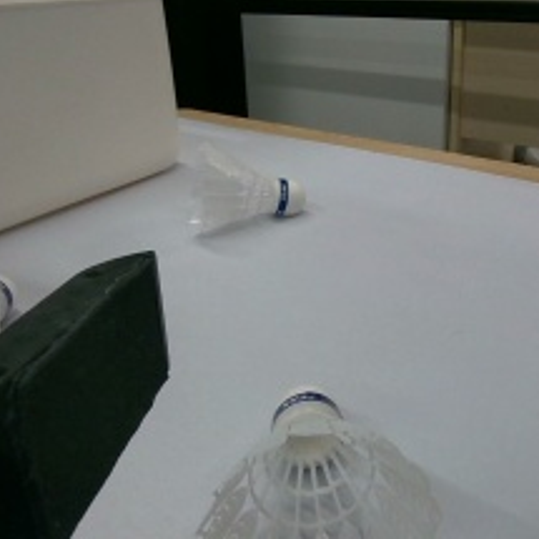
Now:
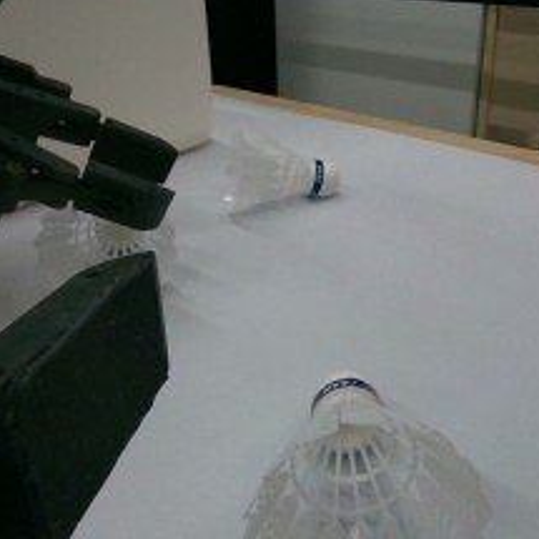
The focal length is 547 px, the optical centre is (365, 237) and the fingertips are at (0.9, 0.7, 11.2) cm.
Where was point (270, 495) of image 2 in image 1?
[226, 511]
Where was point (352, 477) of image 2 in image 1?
[313, 490]
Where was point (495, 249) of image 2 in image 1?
[462, 260]
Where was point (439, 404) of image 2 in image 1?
[403, 414]
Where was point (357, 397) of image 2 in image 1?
[314, 410]
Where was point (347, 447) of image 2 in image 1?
[308, 461]
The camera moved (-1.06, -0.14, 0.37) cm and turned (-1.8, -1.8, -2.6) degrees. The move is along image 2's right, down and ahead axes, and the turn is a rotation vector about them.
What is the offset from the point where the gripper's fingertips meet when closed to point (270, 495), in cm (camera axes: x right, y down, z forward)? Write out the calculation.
Match in image 1: (226, 511)
Lens distortion: small
Corrected for the turn = (226, 511) rotated by (1.8, 1.8, 2.6) degrees = (234, 482)
Disparity in x = 234 − 270 = -36 px
Pixels from centre = 234 − 365 = -131 px
Depth = (focal length × move right − pixels from centre × move ahead) / disparity = (547 × (-1.06) − (-131) × 0.37) / (-36) = (-579.82 − (-48.47)) / (-36) = -531.35 / (-36) = 14.8 cm
Right of the camera = (x − centre x) × depth / focal length = (270 − 365) × 14.8 / 547 = -2.6 cm
Down from the camera = (y − centre y) × depth / focal length = (495 − 237) × 14.8 / 547 = 7.0 cm
From the fingertips = (right, down, depth) − fingertips = (-2.6, 7.0, 14.8) − (0.9, 0.7, 11.2) = (-3.5, 6.3, 3.6) cm
Would the fingertips close on that exact spot? no
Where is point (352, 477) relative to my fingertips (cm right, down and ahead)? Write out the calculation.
Match in image 1: (313, 490)
Lens distortion: small
Corrected for the turn = (313, 490) rotated by (1.8, 1.8, 2.6) degrees = (320, 467)
Disparity in x = 320 − 352 = -32 px
Pixels from centre = 320 − 365 = -45 px
Depth = (focal length × move right − pixels from centre × move ahead) / disparity = (547 × (-1.06) − (-45) × 0.37) / (-32) = (-579.82 − (-16.65)) / (-32) = -563.17 / (-32) = 17.6 cm
Right of the camera = (x − centre x) × depth / focal length = (352 − 365) × 17.6 / 547 = -0.4 cm
Down from the camera = (y − centre y) × depth / focal length = (477 − 237) × 17.6 / 547 = 7.7 cm
From the fingertips = (right, down, depth) − fingertips = (-0.4, 7.7, 17.6) − (0.9, 0.7, 11.2) = (-1.3, 7.0, 6.4) cm
Would the fingertips close on that exact spot? no
